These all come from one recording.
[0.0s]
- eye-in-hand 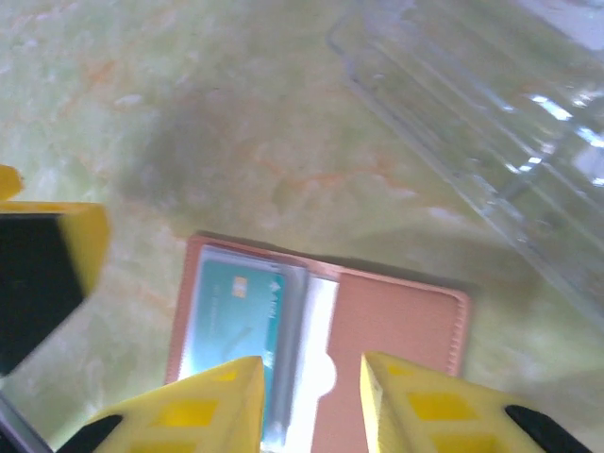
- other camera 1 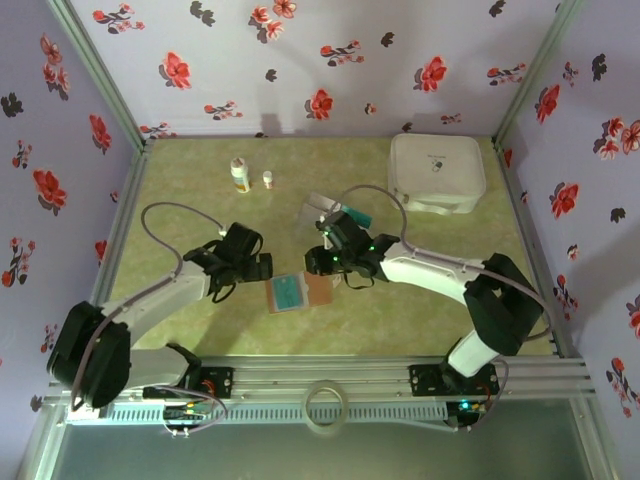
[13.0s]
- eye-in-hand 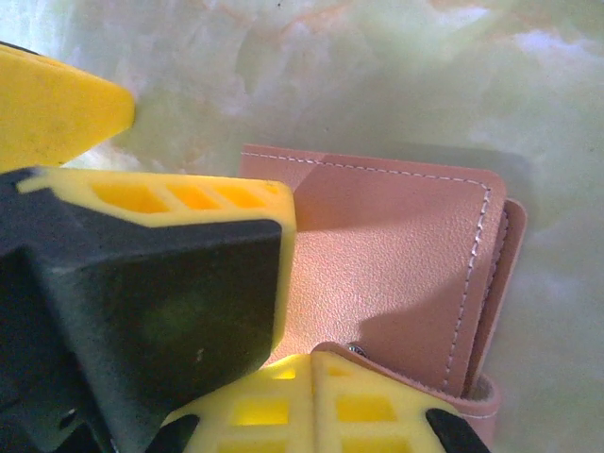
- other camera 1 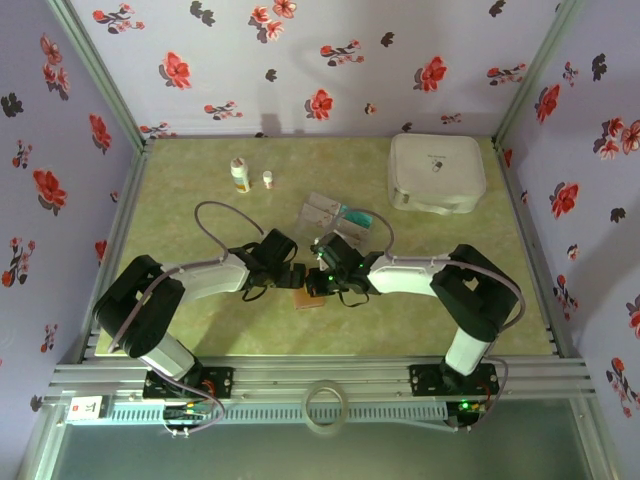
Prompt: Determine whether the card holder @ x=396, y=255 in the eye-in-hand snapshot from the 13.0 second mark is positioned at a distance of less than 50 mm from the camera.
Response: No

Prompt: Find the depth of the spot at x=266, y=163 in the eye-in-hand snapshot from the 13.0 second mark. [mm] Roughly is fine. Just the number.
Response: 108

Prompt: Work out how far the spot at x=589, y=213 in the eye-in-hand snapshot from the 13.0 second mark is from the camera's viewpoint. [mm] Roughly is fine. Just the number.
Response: 78

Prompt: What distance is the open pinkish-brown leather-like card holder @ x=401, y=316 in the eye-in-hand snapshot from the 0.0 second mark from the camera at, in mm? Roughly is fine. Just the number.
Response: 169

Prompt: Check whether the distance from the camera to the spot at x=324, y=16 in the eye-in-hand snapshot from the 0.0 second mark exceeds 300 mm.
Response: No

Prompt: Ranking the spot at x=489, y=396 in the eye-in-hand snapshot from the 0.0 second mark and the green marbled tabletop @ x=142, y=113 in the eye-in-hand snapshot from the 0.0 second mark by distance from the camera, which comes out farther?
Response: green marbled tabletop @ x=142, y=113 in the eye-in-hand snapshot from the 0.0 second mark

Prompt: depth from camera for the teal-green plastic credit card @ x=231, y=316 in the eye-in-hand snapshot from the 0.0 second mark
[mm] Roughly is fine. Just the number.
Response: 201

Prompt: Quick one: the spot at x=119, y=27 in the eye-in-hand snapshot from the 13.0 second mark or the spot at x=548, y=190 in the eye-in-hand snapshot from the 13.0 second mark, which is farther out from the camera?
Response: spot at x=119, y=27 in the eye-in-hand snapshot from the 13.0 second mark

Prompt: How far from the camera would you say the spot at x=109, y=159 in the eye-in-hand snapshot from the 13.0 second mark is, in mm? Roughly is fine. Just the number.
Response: 165

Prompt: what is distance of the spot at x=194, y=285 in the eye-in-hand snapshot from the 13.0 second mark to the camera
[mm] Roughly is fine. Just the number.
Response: 54

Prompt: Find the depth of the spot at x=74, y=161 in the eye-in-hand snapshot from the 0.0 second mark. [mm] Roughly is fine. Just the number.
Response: 293

